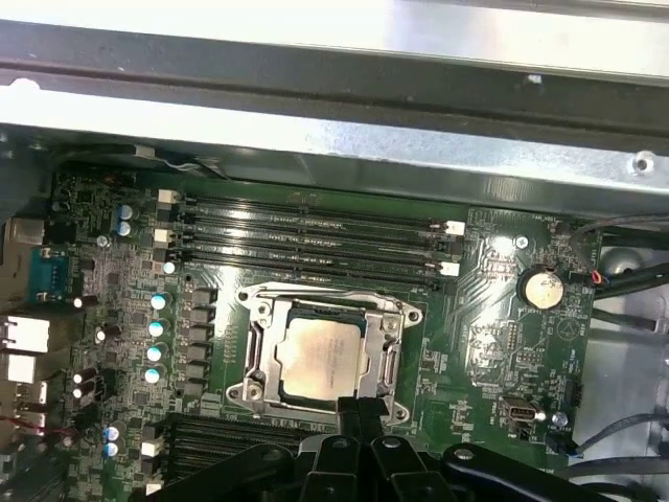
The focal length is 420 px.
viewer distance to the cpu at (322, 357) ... 226 mm
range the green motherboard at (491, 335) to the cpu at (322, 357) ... 95 mm
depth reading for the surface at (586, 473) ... 201 mm
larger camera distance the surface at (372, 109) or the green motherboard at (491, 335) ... the green motherboard at (491, 335)
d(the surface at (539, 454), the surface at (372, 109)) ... 238 mm
